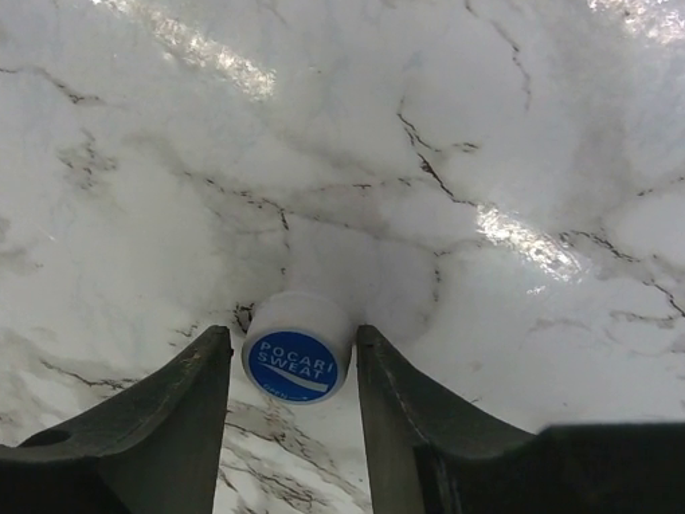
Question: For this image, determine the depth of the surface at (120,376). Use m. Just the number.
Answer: 0.173

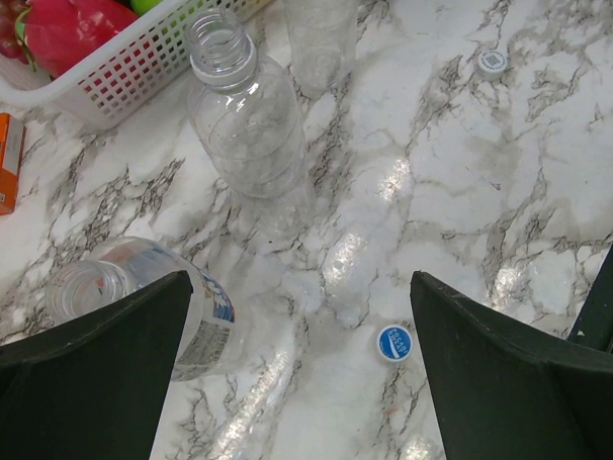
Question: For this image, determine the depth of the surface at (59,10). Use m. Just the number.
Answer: 0.338

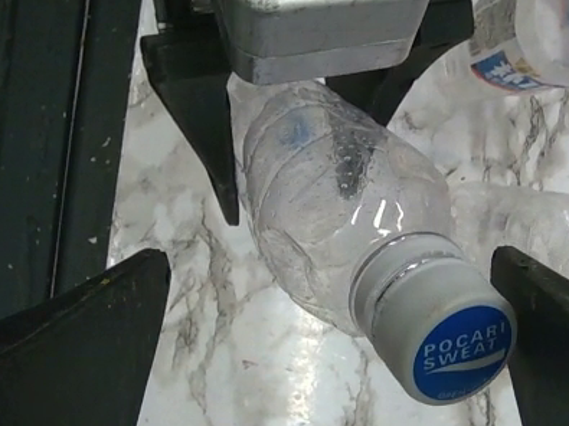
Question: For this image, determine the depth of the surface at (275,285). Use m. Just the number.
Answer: 0.428

